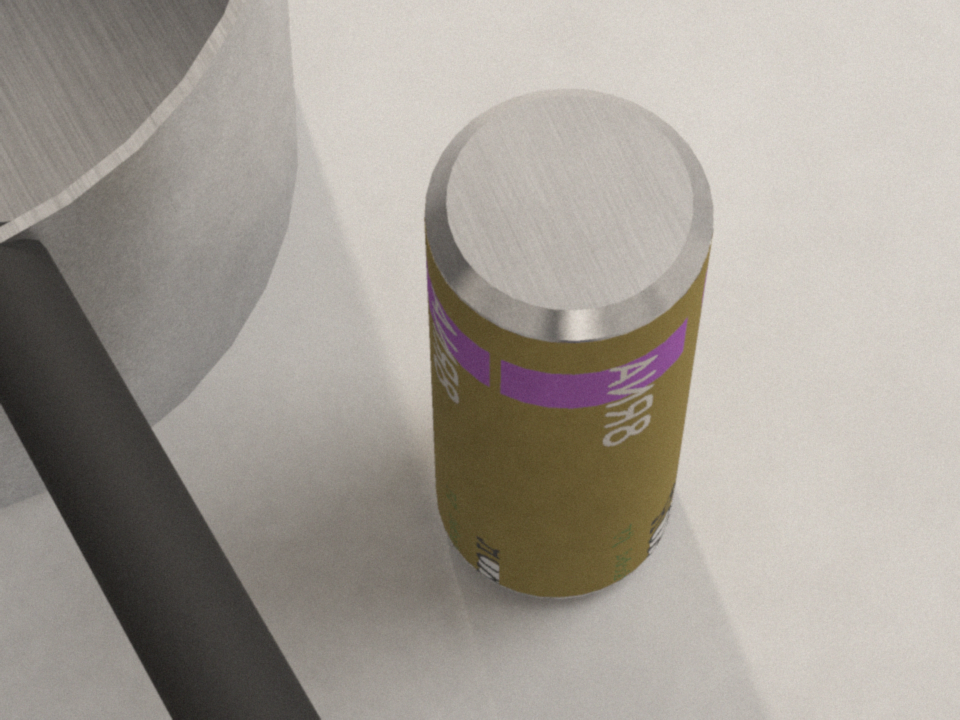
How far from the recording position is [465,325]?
0.509m

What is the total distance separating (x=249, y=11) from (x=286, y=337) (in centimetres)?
11.0

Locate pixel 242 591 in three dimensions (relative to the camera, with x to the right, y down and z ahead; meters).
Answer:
(-0.041, 0.040, 0.480)

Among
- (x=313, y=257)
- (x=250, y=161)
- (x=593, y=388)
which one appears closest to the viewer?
(x=593, y=388)

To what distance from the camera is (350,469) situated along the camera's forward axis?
628mm

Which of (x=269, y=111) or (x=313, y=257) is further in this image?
(x=313, y=257)

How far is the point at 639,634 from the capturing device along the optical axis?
61.0 cm

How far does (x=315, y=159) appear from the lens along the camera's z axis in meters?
0.664

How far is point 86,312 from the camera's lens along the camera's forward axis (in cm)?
56.6

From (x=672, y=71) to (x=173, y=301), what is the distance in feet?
0.492

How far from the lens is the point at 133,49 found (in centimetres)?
67.3

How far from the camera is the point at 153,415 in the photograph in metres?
0.628

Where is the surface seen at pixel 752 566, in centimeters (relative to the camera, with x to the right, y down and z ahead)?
(6.1, 4.6, 61.7)

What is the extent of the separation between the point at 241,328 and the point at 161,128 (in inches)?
4.50

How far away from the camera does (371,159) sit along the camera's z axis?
66.4 centimetres

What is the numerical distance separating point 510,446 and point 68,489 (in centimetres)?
9.3

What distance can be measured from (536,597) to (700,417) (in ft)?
0.190

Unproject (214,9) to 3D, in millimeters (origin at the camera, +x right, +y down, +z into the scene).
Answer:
(-65, -86, 678)

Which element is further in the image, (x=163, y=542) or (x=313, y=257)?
(x=313, y=257)

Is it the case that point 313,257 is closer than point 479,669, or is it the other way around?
point 479,669

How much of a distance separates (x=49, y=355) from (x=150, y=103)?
0.560 ft

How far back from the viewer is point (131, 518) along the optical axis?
19.05 inches

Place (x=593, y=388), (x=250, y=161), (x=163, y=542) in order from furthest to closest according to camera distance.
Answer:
(x=250, y=161)
(x=593, y=388)
(x=163, y=542)
